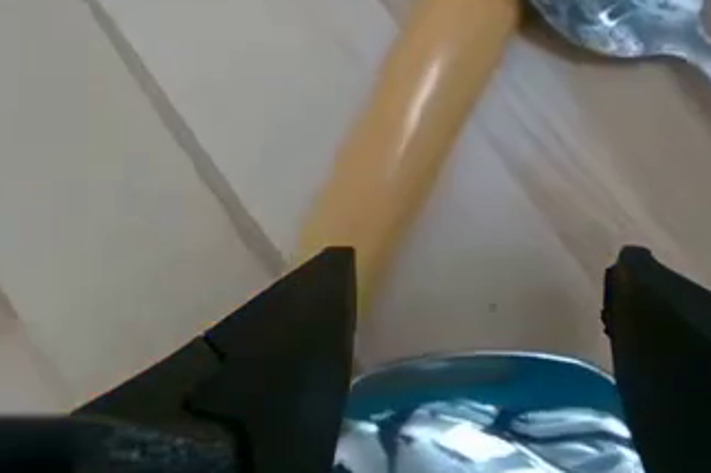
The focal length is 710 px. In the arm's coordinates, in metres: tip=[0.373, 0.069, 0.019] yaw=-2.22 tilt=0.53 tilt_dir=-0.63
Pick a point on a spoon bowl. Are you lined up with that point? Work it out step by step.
Spoon bowl: pixel (487, 432)
Where the gripper would land: (467, 277)
Error right in the picture ~ 0.001 m
Error up in the picture ~ -0.023 m
Picture right, in the arm's axes = (cos(yaw), sin(yaw)) = (cos(-2.22), sin(-2.22)) = (-0.605, -0.797)
Picture up, in the arm's axes = (-sin(yaw), cos(yaw)) = (0.797, -0.605)
Move = error right * picture right + error up * picture up = 0.001 * (-0.605, -0.797) + (-0.023) * (0.797, -0.605) = (-0.019, 0.013) m
Target = tip + move = (0.373, 0.069) + (-0.019, 0.013) = (0.354, 0.082) m
Length of the move = sqrt((-0.019)**2 + 0.013**2) = 0.023 m
Lined up (within 0.02 m)? 0.023 >= 0.02, so no
